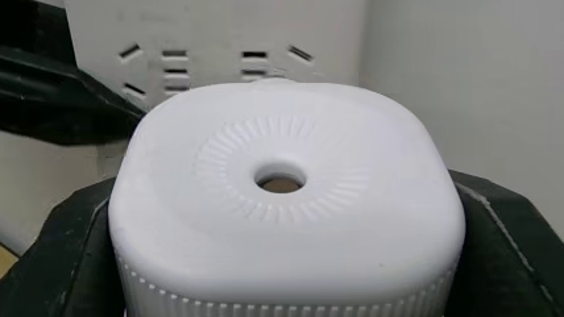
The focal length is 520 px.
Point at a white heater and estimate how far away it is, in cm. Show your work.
Location: (283, 216)
Edge pixels: (117, 261), (457, 261)
Apparent size = 457 − 117 = 340 px
Actual size ≈ 4.8 cm
Depth = focal length × actual size / apparent size = 520 × 4.8 / 340 = 7.3 cm
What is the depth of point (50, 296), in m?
0.063
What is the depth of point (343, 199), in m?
0.079
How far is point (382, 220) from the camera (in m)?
0.074
